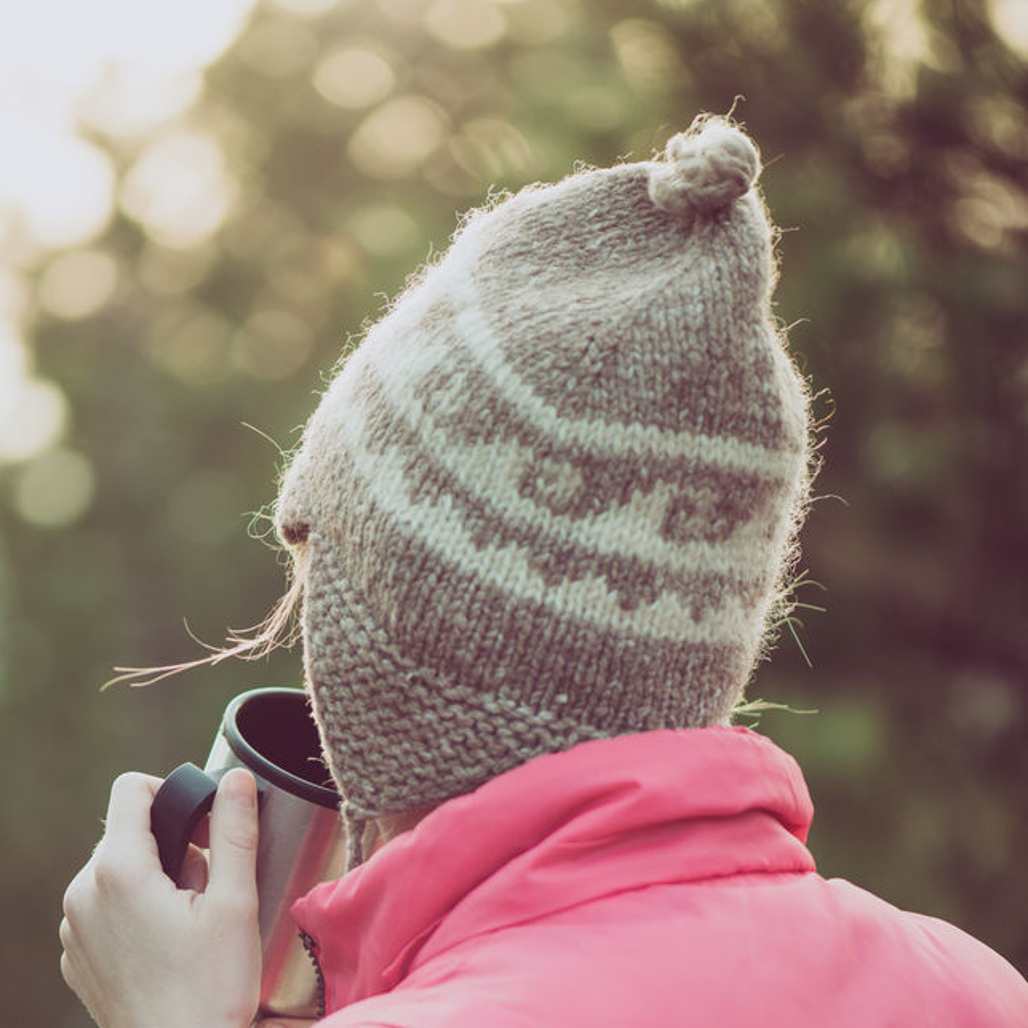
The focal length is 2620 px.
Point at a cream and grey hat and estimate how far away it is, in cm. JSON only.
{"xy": [550, 480], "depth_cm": 94.5}
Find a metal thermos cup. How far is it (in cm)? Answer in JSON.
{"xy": [283, 833], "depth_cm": 107.4}
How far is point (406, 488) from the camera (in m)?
0.970
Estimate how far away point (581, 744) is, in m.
0.965
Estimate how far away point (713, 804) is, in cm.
95.5
